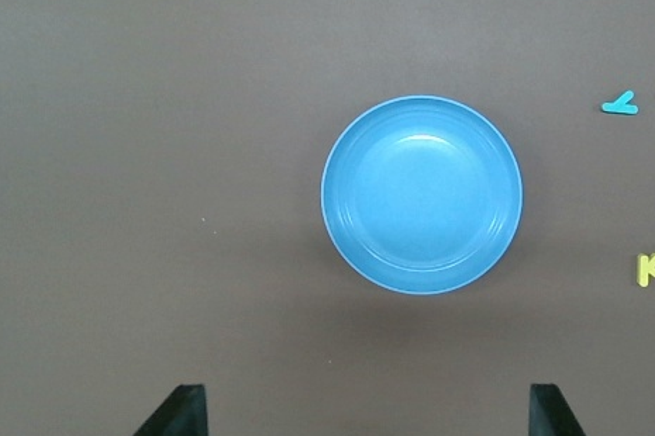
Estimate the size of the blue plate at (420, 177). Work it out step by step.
Physical span ≈ 19.6 cm
Opposite edges: (321, 194), (521, 194)
Apparent span = 521 - 321 = 200 px
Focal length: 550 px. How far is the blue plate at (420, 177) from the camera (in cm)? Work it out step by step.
Depth = focal length × physical span / apparent span = 550 × 19.6 / 200 = 53.9 cm
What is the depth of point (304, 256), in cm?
57.3
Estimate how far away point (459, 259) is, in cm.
55.3
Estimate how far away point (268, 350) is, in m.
0.587
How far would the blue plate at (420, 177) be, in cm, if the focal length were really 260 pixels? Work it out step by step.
Depth = focal length × physical span / apparent span = 260 × 19.6 / 200 = 25.5 cm
